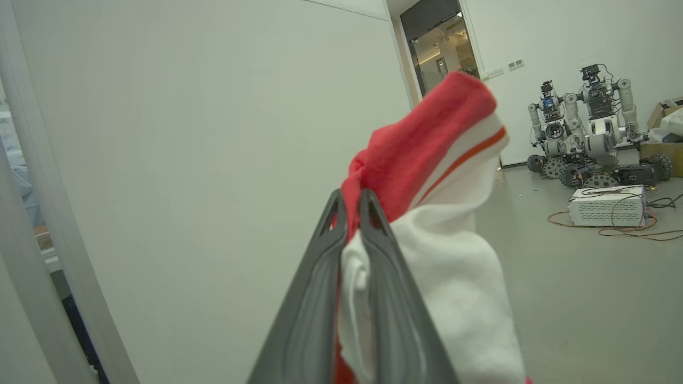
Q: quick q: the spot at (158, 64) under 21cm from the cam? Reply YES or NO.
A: NO
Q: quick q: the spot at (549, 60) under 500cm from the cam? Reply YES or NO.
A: YES
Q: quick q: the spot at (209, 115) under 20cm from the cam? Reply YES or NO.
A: NO
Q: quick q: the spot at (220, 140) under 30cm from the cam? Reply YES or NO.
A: NO
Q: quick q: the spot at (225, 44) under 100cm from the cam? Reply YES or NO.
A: YES
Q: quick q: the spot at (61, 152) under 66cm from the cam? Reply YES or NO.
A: YES
